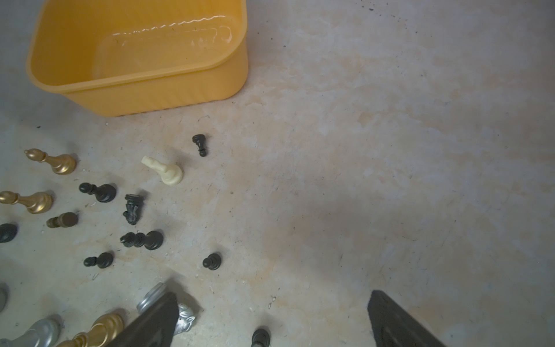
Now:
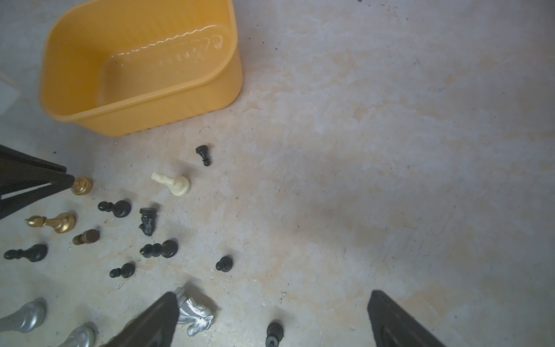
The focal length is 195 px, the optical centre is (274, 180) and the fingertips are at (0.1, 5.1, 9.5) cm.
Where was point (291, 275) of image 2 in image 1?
[283, 279]
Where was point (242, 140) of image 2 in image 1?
[243, 133]
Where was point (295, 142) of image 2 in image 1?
[297, 140]
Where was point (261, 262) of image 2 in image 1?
[252, 262]
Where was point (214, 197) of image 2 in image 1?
[207, 190]
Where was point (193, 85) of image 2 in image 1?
[196, 68]
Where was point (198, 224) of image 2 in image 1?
[187, 217]
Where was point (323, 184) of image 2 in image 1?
[323, 186]
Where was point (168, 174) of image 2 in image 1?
[161, 160]
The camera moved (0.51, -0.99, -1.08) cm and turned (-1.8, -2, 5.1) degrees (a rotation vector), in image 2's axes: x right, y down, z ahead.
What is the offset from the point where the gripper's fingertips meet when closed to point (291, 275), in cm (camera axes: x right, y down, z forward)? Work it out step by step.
Same point in image 1: (283, 279)
Lens distortion: small
With the camera's turn undone = (283, 279) rotated by (1.8, 2, -5.1) degrees = (298, 270)
Parallax in x = 298 - 291 = 7 px, too small to triangulate
Depth by eye ≈ 21.2 cm
Right of the camera ≈ 1.9 cm
Down from the camera ≈ 9.6 cm
From the fingertips = (right, down, depth) - fingertips = (1.9, 9.6, 21.2) - (0.1, 5.1, 9.5) = (1.8, 4.5, 11.7) cm
Would closing now pinch that exact spot? no
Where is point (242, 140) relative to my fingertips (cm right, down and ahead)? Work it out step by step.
Same point in image 1: (243, 133)
Lens distortion: small, but non-square pixels can throw off triangulation
Depth by eye ≈ 25.3 cm
Right of the camera ≈ -4.1 cm
Down from the camera ≈ -4.9 cm
From the fingertips = (right, down, depth) - fingertips = (-4.1, -4.9, 25.3) - (0.1, 5.1, 9.5) = (-4.2, -10.0, 15.8) cm
Would closing now pinch that exact spot? no
